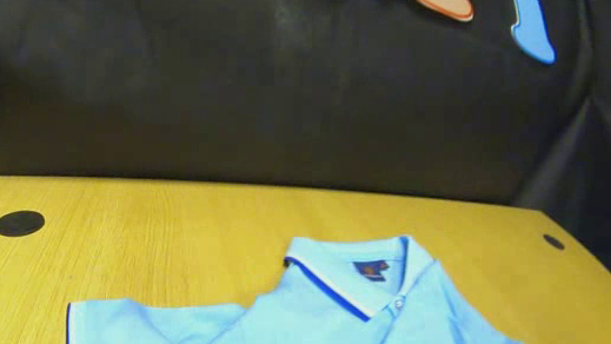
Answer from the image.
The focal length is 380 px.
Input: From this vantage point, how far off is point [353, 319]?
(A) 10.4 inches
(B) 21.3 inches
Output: A
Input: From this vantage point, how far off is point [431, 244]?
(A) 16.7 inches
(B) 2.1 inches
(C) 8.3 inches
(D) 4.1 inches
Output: A
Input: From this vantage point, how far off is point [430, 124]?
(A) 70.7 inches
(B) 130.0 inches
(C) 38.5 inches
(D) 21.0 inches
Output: D
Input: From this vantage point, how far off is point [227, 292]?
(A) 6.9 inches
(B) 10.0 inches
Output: B
